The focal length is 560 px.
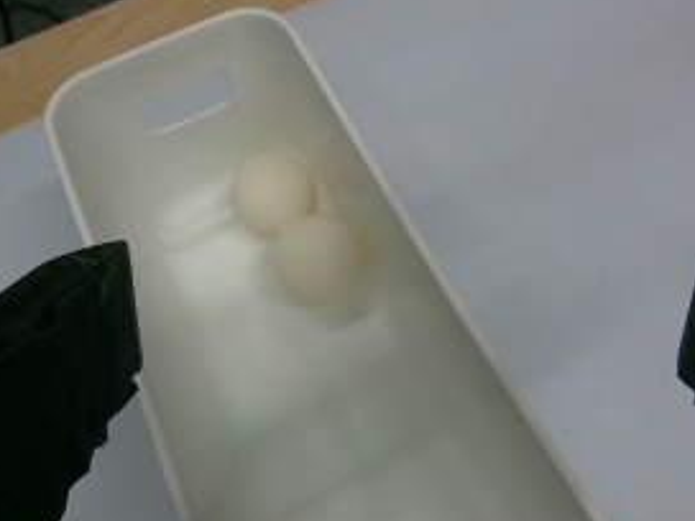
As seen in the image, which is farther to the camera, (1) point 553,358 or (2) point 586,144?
(2) point 586,144

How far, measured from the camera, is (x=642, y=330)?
24.7 cm

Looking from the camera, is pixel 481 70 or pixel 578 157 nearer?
pixel 578 157

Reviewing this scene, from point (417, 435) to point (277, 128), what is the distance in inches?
6.17

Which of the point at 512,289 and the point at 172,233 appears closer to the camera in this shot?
the point at 512,289

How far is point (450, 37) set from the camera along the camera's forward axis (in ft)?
1.06

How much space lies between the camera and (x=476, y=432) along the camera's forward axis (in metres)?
0.23

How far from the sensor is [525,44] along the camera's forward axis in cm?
31.7

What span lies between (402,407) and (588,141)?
16.9 centimetres

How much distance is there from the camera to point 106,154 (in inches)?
9.27

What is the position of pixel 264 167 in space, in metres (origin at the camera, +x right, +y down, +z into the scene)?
(-0.040, -0.046, 0.271)

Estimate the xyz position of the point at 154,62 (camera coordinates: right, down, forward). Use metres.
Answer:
(-0.076, -0.079, 0.218)

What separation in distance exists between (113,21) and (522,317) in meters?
0.34

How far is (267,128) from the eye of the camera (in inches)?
10.63

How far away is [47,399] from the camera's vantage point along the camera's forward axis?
0.218 ft

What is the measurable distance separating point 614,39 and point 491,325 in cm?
19.0

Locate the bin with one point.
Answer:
(481, 333)

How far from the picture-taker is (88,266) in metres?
0.08
